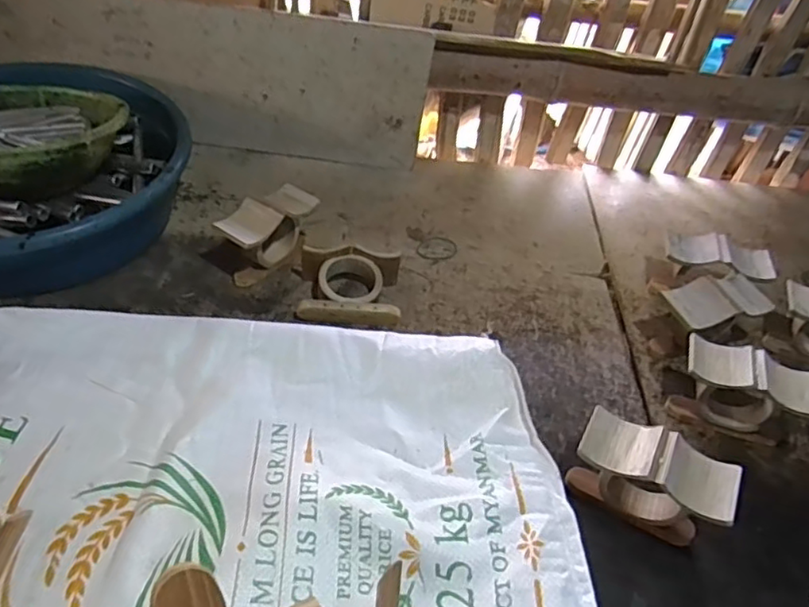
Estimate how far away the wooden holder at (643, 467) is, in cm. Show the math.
Opposite edges: (578, 442), (734, 521)
Actual size ≈ 13.6 cm
Size in pixels = sqrt((734 - 578)^2 + (521 - 442)^2) = 175 px
Focal length ≈ 610 px
Depth = focal length * actual size / size in pixels = 610 * 13.6 / 175 = 47.4 cm
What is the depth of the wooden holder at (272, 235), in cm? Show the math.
Opposite edges: (316, 197), (236, 286)
Actual size ≈ 13.1 cm
Size in pixels = sqrt((316 - 236)^2 + (286 - 197)^2) = 120 px
Depth = focal length * actual size / size in pixels = 610 * 13.1 / 120 = 66.6 cm
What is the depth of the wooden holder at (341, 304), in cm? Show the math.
Opposite edges: (294, 311), (400, 311)
Actual size ≈ 11.1 cm
Size in pixels = 400 - 294 = 106 px
Depth = focal length * actual size / size in pixels = 610 * 11.1 / 106 = 63.9 cm
